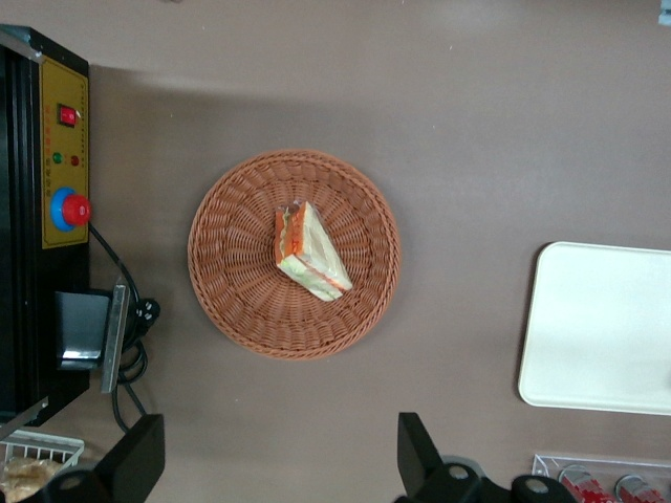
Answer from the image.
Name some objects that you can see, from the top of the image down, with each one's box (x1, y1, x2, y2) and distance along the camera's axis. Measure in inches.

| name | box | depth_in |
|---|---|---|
| brown wicker basket | [188, 150, 401, 359] | 23.6 |
| packaged sandwich | [275, 201, 352, 301] | 18.9 |
| white rectangular tray | [519, 242, 671, 415] | 25.0 |
| white wire basket | [0, 430, 85, 469] | 24.6 |
| clear plastic container | [532, 454, 671, 502] | 26.1 |

